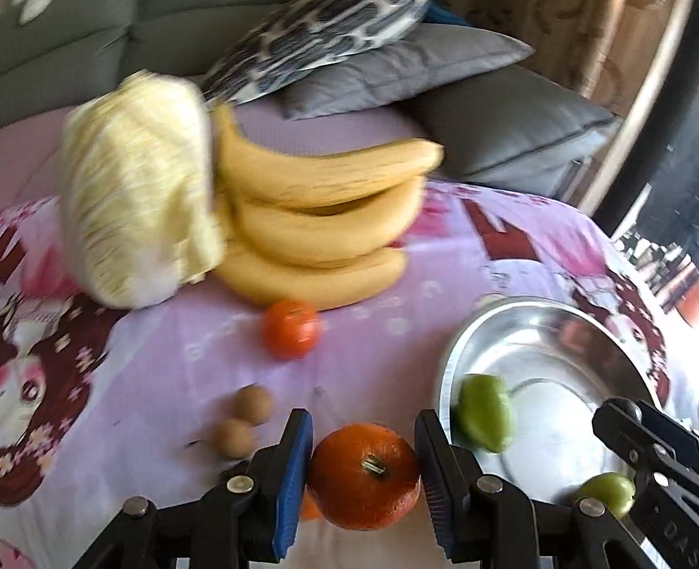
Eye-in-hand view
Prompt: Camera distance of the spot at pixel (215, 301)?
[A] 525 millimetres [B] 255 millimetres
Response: [B]

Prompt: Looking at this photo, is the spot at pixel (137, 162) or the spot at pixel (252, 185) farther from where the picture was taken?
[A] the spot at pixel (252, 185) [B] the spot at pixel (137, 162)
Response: [A]

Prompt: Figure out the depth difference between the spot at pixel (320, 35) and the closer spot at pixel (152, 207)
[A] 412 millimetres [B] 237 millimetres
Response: [B]

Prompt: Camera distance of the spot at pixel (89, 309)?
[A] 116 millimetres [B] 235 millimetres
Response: [B]

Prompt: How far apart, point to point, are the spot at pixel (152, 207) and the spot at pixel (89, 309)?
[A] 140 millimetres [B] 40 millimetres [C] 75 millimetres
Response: [A]

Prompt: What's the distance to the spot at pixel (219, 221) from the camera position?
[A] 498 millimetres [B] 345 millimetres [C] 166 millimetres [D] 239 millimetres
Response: [D]

